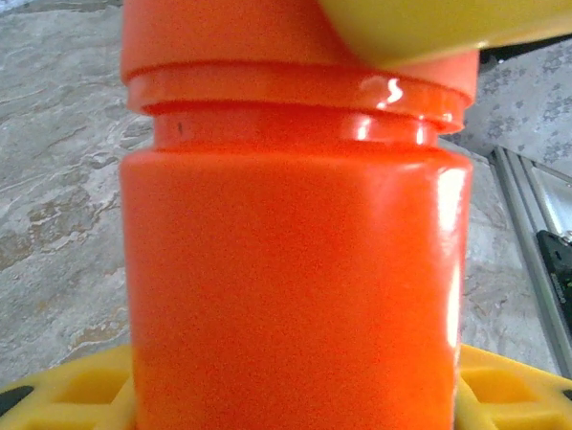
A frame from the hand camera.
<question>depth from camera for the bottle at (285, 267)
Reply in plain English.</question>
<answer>Looks like 1.8 inches.</answer>
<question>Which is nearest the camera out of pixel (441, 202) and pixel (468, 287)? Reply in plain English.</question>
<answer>Pixel (441, 202), it seems.</answer>
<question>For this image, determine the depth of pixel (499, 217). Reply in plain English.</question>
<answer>Roughly 20.5 inches from the viewpoint.</answer>
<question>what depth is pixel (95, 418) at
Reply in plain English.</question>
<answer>It's about 2.2 inches away.</answer>
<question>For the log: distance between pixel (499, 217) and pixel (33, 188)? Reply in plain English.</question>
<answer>About 21.7 inches apart.</answer>
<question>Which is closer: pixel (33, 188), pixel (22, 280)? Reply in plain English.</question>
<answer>Pixel (22, 280) is the nearer one.</answer>
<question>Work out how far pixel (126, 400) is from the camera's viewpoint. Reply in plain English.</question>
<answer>2.4 inches.</answer>
